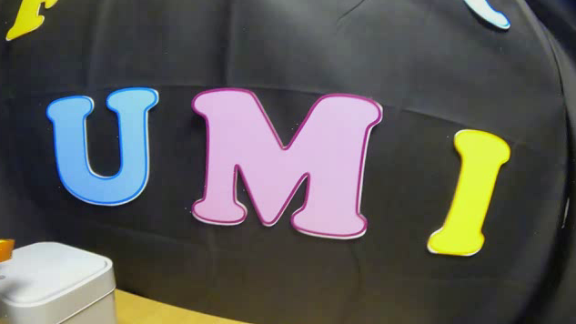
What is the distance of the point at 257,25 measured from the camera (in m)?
0.57

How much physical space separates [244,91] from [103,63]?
1.206 feet

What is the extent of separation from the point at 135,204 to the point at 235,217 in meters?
0.26

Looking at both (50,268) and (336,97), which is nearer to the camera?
(50,268)

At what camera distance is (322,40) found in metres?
0.56

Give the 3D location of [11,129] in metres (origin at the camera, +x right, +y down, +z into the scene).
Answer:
(-0.823, -0.173, 0.593)

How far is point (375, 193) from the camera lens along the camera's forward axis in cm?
58.5

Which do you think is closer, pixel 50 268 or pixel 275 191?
pixel 50 268

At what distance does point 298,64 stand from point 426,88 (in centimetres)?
27.3

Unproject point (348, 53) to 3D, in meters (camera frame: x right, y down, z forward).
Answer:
(0.136, -0.256, 0.560)

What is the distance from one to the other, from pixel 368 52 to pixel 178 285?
30.94 inches

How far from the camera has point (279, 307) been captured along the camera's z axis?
64.7 cm

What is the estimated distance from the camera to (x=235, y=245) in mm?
625

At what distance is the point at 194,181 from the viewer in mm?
611

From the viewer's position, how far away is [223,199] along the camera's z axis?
0.60m

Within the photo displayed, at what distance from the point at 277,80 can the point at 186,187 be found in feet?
1.09

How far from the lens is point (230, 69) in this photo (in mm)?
576

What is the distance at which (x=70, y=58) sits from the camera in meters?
0.57

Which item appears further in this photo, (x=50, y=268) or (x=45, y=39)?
(x=45, y=39)

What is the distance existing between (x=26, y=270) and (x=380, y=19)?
0.87 metres

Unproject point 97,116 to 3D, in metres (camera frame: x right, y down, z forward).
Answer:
(-0.441, -0.145, 0.584)
